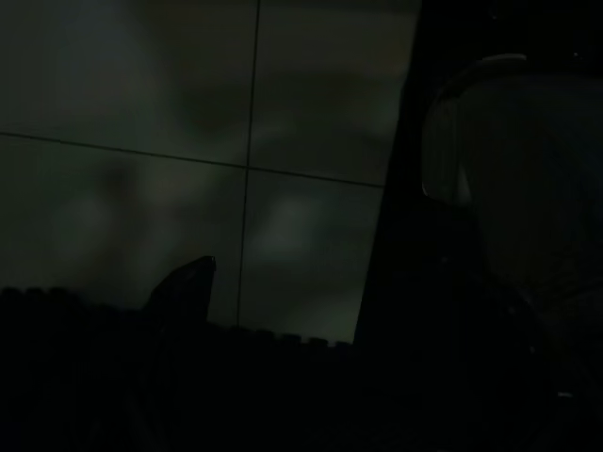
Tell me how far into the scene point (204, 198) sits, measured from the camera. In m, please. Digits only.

0.611

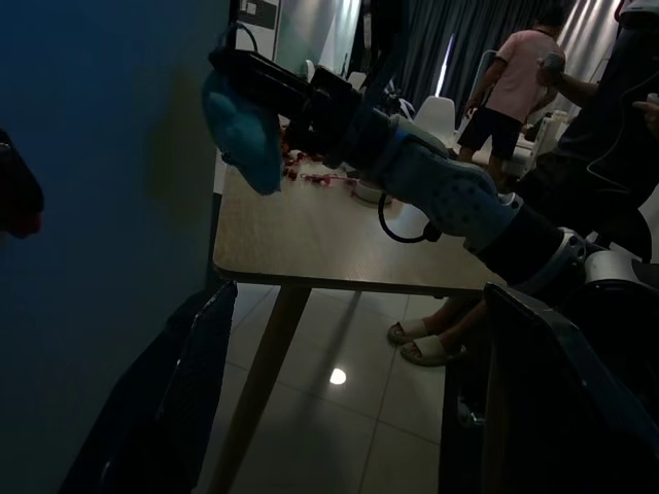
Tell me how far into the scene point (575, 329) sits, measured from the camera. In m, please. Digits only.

0.082

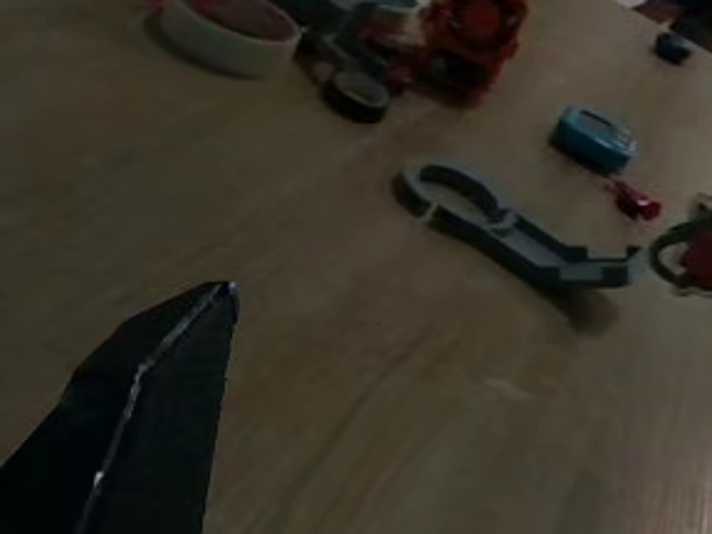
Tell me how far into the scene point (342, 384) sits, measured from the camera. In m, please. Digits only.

0.375

